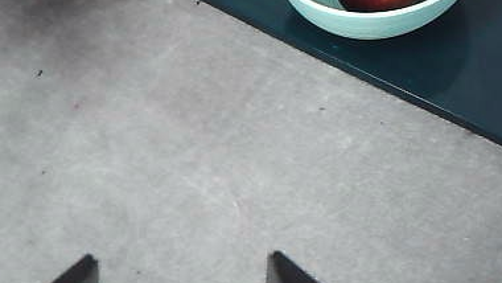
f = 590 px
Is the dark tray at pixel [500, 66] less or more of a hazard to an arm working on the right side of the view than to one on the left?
More
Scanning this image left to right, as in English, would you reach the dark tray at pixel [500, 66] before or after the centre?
After
